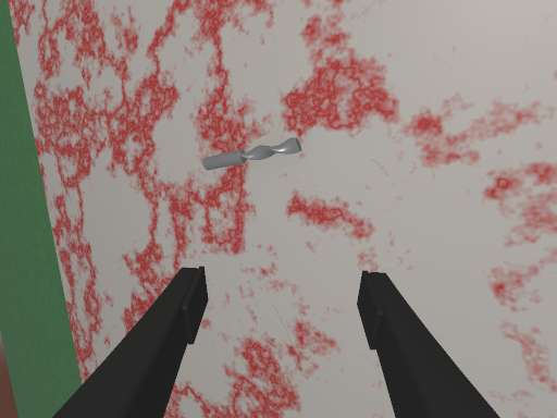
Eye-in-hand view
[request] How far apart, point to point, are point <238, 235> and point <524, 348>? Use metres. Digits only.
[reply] 0.230
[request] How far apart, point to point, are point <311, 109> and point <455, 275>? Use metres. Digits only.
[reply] 0.161
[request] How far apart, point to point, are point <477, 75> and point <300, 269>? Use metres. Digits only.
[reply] 0.188
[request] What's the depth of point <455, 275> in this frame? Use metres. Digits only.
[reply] 0.201
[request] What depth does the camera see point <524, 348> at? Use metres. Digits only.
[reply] 0.187
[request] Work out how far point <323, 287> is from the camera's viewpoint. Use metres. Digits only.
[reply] 0.252
